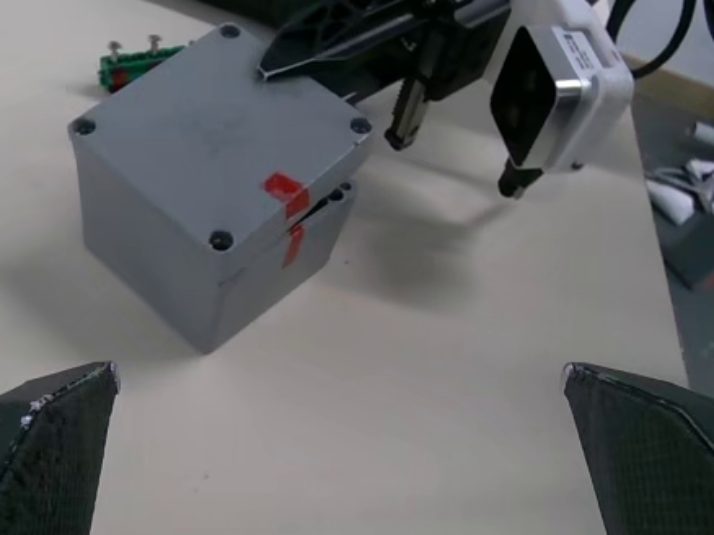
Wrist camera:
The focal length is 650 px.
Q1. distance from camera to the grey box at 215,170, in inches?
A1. 8.1 in

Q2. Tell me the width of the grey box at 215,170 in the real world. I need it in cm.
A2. 10.1 cm

